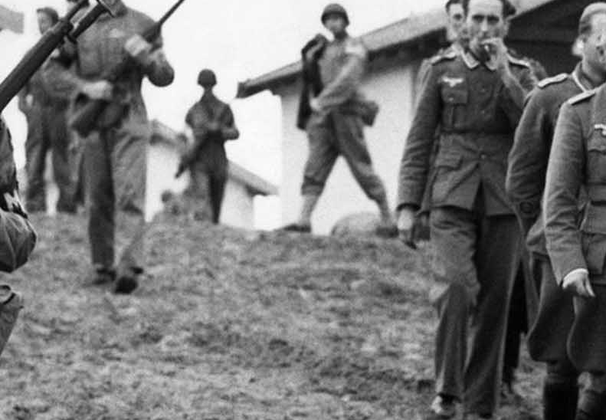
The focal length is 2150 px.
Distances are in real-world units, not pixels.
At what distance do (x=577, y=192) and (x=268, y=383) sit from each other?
3.41 meters

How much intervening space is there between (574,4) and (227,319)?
47.8 feet

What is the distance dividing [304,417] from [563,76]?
221 centimetres

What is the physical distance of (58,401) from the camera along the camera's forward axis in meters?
11.2

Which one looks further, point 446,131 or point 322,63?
point 322,63

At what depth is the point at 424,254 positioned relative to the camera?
1891 centimetres

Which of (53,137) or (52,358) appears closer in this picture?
(52,358)

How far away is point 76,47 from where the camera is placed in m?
15.1

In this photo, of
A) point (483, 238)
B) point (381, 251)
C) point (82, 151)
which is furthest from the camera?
point (381, 251)

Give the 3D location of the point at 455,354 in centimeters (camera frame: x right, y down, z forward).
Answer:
(75, 71, 1065)

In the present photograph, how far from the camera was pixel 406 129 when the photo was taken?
28.7 m

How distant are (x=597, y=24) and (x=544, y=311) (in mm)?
1323

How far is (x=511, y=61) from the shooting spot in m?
11.0

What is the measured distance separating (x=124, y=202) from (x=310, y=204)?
22.1 ft

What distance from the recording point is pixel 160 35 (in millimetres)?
14198

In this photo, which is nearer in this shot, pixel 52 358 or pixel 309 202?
pixel 52 358

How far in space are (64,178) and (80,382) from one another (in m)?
11.1

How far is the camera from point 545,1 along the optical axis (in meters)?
26.8

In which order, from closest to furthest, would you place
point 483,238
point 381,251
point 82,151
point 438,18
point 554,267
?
1. point 554,267
2. point 483,238
3. point 82,151
4. point 381,251
5. point 438,18

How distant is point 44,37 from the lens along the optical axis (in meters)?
6.44

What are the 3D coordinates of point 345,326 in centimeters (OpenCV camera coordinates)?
(29, 79, 1458)

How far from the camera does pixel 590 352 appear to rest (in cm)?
886

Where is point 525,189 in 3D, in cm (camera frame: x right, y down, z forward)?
(104, -9, 1003)
